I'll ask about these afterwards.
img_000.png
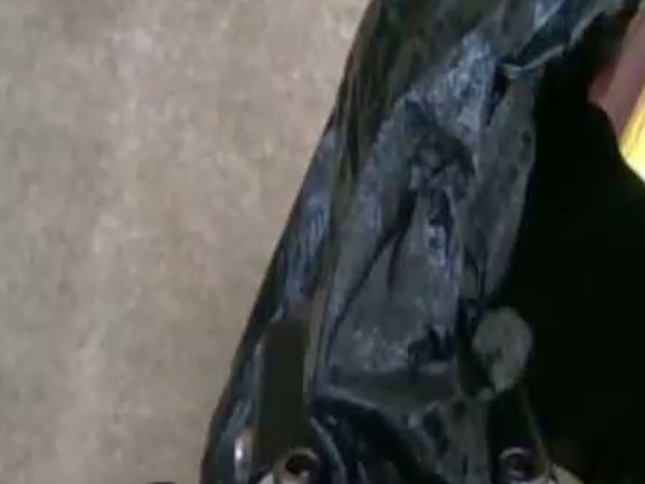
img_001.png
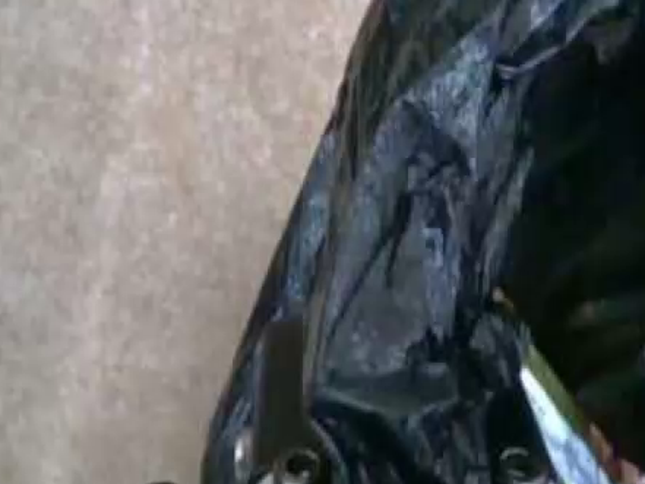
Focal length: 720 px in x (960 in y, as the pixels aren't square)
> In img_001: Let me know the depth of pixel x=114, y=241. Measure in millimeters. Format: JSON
{"value_mm": 418}
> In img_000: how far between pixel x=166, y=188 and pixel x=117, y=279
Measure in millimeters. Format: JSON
{"value_mm": 58}
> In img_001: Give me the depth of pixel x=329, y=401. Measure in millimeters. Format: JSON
{"value_mm": 98}
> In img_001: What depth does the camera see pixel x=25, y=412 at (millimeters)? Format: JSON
{"value_mm": 372}
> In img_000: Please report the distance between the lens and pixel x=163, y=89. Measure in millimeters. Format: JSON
{"value_mm": 490}
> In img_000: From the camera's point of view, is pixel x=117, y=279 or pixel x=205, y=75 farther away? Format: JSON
{"value": "pixel x=205, y=75"}
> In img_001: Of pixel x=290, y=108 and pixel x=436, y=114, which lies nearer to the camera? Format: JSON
{"value": "pixel x=436, y=114"}
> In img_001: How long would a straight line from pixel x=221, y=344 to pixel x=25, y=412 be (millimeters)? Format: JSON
{"value_mm": 110}
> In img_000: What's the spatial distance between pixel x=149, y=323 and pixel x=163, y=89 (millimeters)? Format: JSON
{"value_mm": 129}
